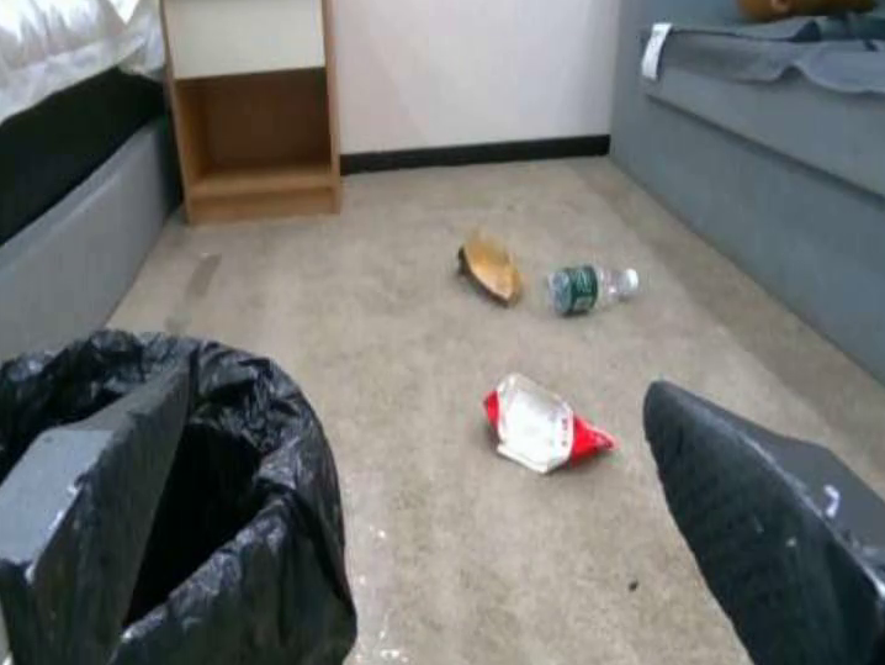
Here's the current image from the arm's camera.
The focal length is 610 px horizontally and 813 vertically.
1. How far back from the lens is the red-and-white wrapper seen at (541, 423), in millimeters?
761 mm
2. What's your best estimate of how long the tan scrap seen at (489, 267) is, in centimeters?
15.5 cm
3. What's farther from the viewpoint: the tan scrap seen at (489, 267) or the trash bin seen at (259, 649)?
The tan scrap
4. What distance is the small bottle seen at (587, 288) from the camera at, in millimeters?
1048 mm
